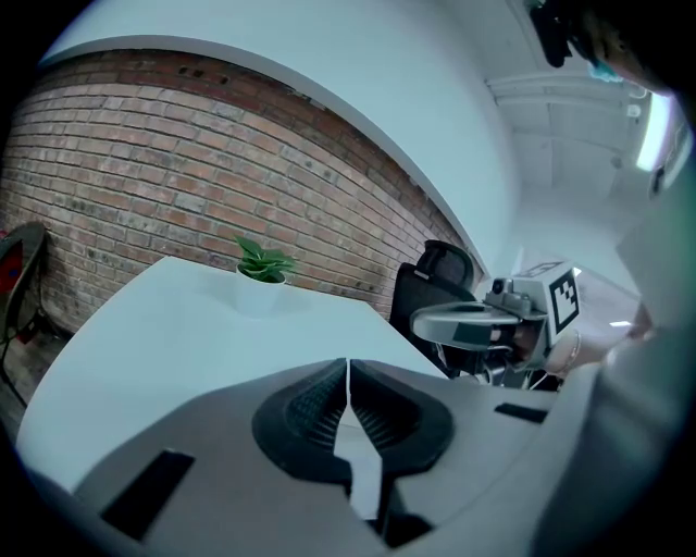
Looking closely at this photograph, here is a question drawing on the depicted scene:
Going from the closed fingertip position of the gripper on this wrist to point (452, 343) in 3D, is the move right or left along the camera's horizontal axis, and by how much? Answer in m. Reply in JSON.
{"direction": "right", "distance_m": 0.090}

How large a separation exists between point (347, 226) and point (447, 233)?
917mm

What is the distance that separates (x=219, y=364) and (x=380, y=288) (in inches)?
36.84

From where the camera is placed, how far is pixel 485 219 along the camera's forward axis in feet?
3.882

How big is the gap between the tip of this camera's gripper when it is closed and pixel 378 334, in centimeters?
45.5

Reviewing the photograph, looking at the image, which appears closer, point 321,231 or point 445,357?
point 445,357

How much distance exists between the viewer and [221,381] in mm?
175

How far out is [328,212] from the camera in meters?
0.689

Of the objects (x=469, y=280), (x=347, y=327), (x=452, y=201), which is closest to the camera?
(x=347, y=327)

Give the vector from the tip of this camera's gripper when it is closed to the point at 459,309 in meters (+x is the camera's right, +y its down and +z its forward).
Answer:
(0.141, -0.011, 0.082)

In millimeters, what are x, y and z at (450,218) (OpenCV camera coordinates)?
(719, -416, 1000)

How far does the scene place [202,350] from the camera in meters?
0.198

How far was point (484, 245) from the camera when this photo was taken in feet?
4.472

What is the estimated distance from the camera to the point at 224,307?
319 millimetres

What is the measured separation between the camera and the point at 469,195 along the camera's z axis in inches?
36.56

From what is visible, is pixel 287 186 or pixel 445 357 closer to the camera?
pixel 445 357

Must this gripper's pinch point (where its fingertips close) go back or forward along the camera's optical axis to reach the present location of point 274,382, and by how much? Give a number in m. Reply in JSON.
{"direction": "back", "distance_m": 0.043}

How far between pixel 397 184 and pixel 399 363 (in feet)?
2.754

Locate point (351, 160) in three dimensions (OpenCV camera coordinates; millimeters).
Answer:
(19, -518, 636)

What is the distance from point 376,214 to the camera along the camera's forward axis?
808mm

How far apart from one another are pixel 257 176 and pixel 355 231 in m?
0.486

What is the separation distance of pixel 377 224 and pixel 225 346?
81.3 cm

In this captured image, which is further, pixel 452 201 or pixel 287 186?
pixel 452 201

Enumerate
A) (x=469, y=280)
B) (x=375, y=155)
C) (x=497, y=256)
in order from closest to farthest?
(x=469, y=280)
(x=375, y=155)
(x=497, y=256)

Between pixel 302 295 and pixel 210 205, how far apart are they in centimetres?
47.6

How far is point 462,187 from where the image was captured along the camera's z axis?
0.863m

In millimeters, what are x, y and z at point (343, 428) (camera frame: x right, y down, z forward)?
(-6, 219, 190)
